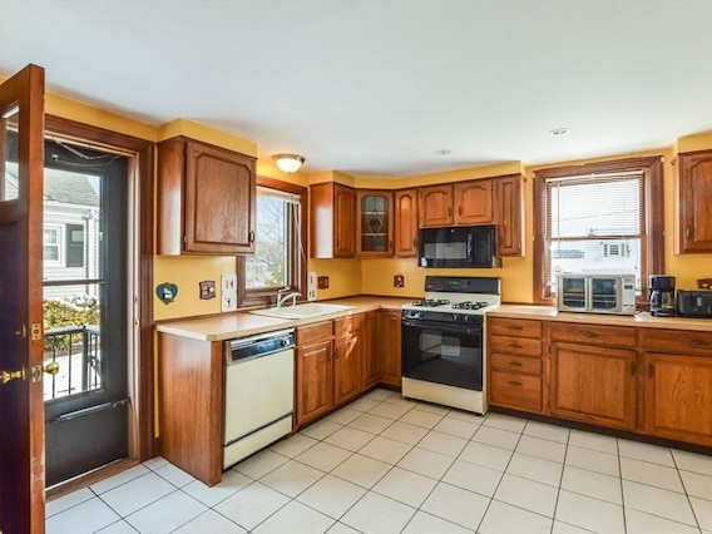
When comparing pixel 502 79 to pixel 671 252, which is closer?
pixel 502 79

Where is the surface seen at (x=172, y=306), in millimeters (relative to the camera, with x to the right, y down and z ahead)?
(-1293, 278, 2684)

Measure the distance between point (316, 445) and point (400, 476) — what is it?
2.25 feet

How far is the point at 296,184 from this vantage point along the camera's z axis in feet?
12.6

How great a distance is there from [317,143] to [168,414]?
2227 mm

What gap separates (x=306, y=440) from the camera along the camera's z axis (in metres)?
2.84

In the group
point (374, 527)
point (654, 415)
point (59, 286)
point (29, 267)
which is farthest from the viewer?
point (654, 415)

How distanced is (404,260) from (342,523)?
2.91 metres

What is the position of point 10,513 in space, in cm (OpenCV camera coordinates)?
(-133, 94, 145)

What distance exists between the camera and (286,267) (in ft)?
12.6

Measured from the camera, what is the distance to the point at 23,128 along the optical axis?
1328 mm

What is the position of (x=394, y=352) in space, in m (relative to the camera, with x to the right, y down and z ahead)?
(0.38, 0.85, 3.83)

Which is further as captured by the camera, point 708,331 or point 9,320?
point 708,331

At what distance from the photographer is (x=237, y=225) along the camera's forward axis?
2.83 meters

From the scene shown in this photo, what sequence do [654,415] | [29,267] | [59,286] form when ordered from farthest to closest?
1. [654,415]
2. [59,286]
3. [29,267]

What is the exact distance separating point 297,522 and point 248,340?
3.44ft

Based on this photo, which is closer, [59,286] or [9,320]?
[9,320]

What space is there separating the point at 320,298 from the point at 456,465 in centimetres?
213

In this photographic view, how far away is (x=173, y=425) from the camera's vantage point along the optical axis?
8.21 feet

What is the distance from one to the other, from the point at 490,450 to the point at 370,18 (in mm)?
2696

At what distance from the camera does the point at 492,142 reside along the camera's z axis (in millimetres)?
3021

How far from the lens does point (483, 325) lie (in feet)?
10.7

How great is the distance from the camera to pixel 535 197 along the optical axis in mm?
3701
